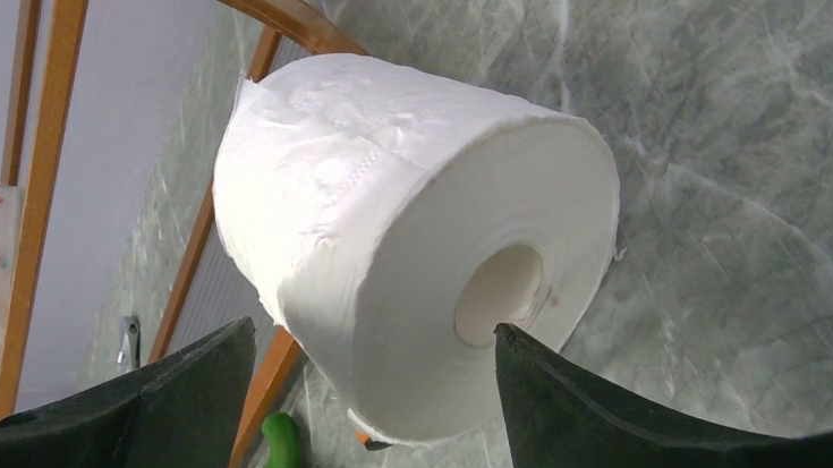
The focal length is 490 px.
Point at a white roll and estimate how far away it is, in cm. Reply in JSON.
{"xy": [416, 193], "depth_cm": 10.8}
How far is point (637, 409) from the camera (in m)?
0.081
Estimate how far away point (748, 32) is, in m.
0.152
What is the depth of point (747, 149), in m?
0.151
